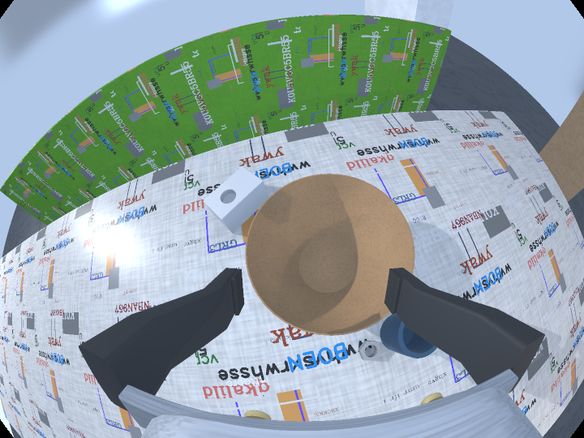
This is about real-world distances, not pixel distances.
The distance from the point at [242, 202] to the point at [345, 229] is 112 mm.
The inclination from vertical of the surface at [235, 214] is 0°.
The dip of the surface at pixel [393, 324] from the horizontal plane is 89°.
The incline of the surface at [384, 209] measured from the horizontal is 64°.
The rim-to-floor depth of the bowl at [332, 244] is 61 mm.
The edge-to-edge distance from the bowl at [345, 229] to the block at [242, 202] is 43 mm.
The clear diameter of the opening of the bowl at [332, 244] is 137 mm.
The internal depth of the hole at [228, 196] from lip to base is 8 mm.
